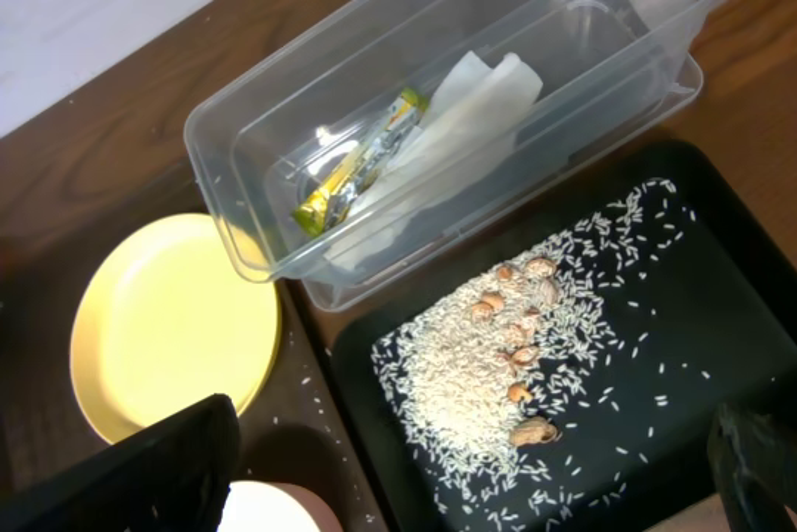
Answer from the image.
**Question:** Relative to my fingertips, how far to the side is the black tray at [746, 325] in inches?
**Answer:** right: 6.8 in

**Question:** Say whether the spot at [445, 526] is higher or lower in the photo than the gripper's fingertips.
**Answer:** lower

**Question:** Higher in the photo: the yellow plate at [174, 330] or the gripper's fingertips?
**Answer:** the yellow plate at [174, 330]

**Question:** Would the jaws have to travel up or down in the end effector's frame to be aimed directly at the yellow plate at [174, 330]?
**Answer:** down

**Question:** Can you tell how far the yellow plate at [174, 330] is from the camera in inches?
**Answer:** 15.1 in

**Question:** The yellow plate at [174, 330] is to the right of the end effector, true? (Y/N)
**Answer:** N

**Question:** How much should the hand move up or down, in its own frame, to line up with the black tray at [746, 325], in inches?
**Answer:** down: 3.4 in

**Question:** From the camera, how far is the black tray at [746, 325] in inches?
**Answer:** 11.7 in

